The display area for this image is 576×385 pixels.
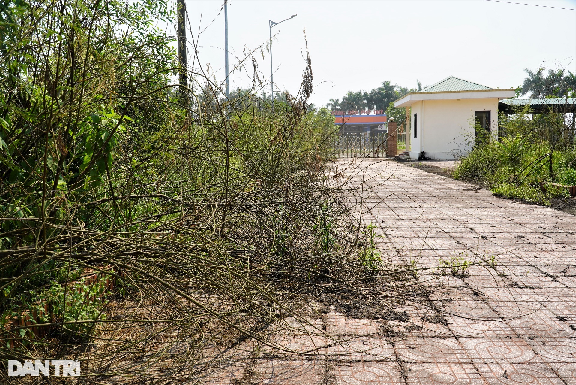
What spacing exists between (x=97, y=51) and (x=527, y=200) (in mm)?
9217

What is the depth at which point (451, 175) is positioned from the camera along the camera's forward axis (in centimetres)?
1542

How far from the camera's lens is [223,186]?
12.1ft

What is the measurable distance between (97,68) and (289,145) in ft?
6.42

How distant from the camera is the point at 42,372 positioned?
2.26 metres

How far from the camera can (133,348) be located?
2568mm

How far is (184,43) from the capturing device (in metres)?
6.09

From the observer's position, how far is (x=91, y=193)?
3.43 metres

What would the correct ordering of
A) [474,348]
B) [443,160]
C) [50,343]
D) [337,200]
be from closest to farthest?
[50,343], [474,348], [337,200], [443,160]

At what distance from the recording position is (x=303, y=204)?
4.24m

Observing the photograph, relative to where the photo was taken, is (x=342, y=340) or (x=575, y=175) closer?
(x=342, y=340)

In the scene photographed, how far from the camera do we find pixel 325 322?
321 cm

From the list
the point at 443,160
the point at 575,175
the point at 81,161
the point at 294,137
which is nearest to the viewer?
the point at 81,161

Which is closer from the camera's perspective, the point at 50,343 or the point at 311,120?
the point at 50,343

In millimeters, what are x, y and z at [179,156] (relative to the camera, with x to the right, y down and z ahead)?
(-1122, -370, 4375)

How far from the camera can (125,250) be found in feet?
8.48

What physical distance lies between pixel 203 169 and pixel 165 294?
7.12 ft

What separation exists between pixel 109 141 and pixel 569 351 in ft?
11.2

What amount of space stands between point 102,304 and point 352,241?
2873 mm

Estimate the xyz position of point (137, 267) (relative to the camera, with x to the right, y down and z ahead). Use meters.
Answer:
(-0.94, 0.47, 2.65)

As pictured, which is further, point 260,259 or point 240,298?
point 260,259

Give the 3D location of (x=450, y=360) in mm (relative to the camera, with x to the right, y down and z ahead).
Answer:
(1008, 1045, 2635)

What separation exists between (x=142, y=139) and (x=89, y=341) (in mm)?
3306
